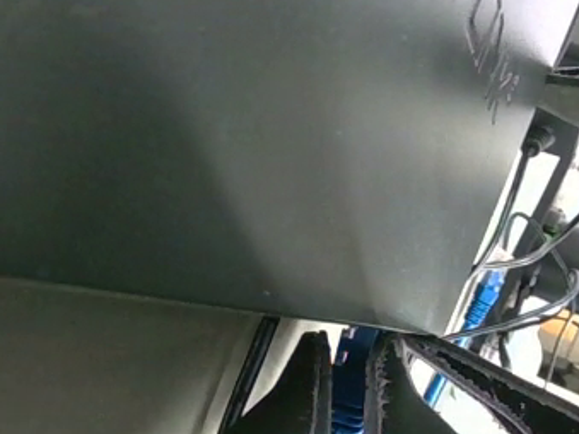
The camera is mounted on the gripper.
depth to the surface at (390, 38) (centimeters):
8.9
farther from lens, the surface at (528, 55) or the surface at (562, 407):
surface at (528, 55)
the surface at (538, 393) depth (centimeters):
13.7
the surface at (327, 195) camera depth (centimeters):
8.9
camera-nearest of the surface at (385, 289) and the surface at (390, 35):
surface at (390, 35)
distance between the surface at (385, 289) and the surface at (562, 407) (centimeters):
4.8
